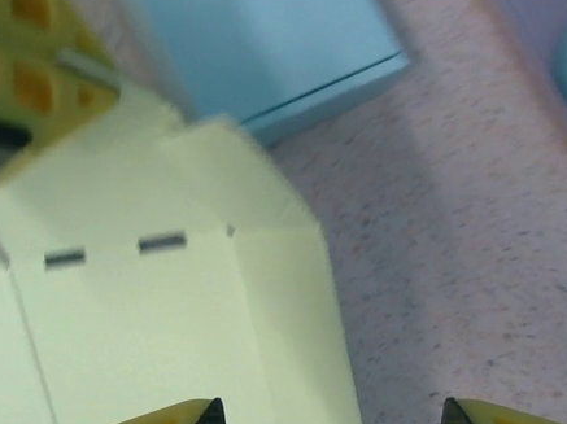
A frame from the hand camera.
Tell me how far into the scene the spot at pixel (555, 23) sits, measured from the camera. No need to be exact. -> 30cm
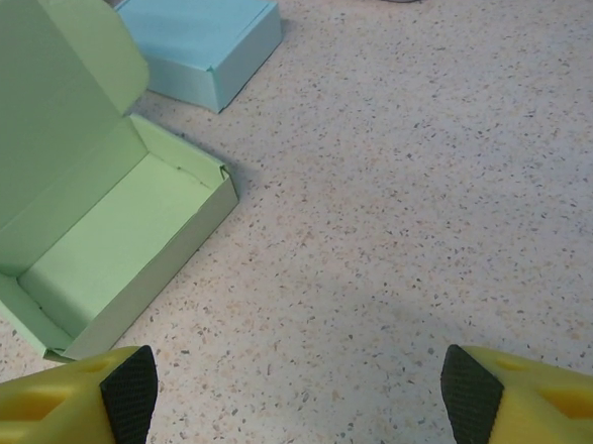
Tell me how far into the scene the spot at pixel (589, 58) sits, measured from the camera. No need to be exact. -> 33cm
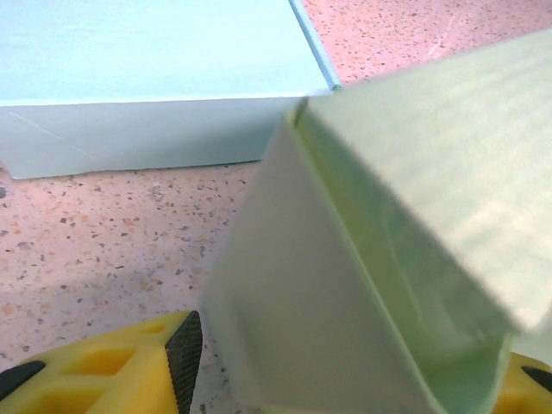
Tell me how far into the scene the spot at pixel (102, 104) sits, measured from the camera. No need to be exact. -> 13cm
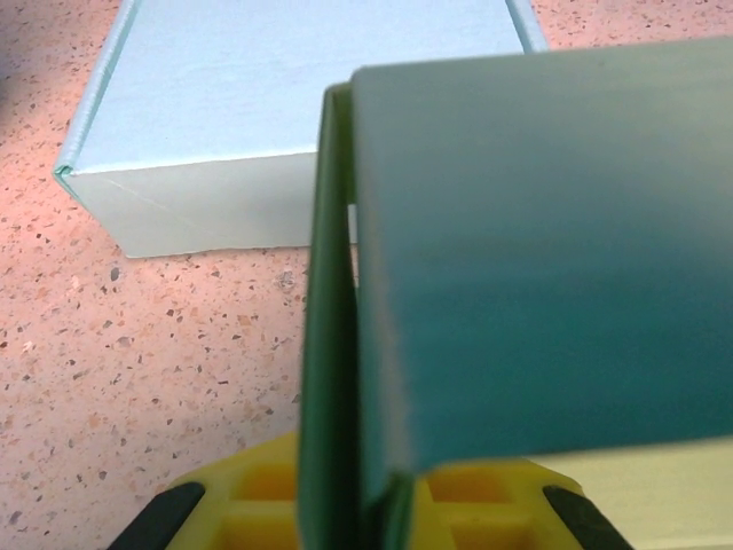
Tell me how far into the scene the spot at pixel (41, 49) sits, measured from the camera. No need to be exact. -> 24cm
